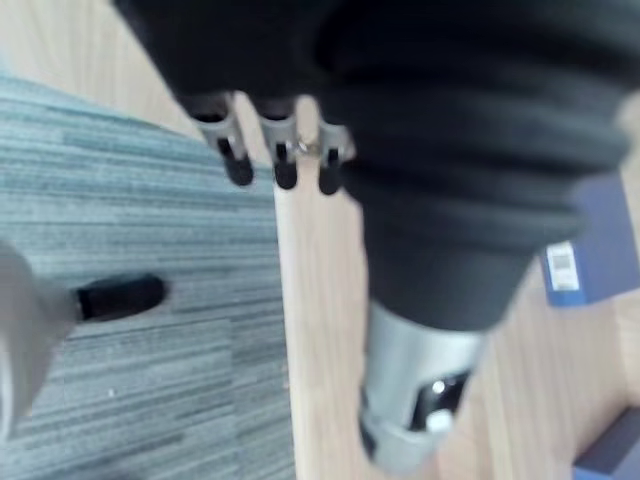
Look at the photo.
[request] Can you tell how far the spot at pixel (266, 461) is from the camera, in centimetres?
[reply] 57.2
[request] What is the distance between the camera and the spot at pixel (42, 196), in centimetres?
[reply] 45.5
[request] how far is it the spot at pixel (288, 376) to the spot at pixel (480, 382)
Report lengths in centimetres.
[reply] 42.9
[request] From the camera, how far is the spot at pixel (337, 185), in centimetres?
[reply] 13.5
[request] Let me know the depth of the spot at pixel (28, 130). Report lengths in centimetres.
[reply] 45.7
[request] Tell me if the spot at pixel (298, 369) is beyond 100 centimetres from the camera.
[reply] no
